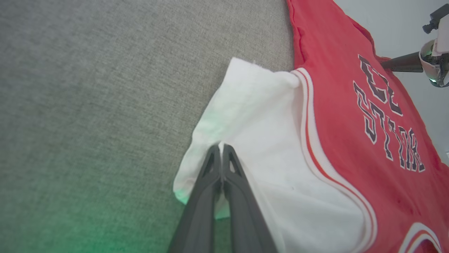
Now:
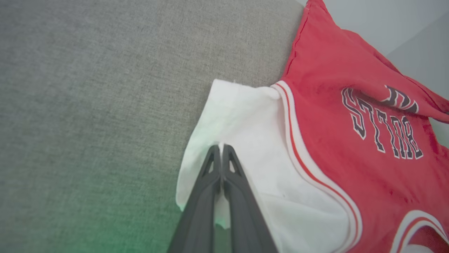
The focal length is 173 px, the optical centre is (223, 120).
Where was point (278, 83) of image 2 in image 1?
[299, 69]
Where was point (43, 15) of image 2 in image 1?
out of view
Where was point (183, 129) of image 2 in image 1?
[195, 103]
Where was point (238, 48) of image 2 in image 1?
[260, 29]
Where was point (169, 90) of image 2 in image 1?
[184, 58]
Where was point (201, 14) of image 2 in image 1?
out of view
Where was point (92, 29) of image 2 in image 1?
out of view
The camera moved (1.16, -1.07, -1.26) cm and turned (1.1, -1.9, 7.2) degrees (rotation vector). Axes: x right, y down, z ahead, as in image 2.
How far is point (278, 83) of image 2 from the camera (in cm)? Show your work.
Same point in image 1: (299, 69)
Lens distortion: small
Corrected for the turn = (299, 69) rotated by (-1.1, 1.9, -7.2) degrees = (299, 62)
Shift in x = 299 - 278 = 21 px
Pixels from centre = 299 - 223 = 76 px
Depth = (focal length * move right - pixels from centre * move ahead) / shift = (173 * 1.16 - 76 * (-1.26)) / 21 = (200.68 - (-95.76)) / 21 = 296.44 / 21 = 14.1 cm
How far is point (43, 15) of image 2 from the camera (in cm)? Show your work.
Same point in image 1: out of view, so can't triangulate
Depth by eye: about 10.2 cm
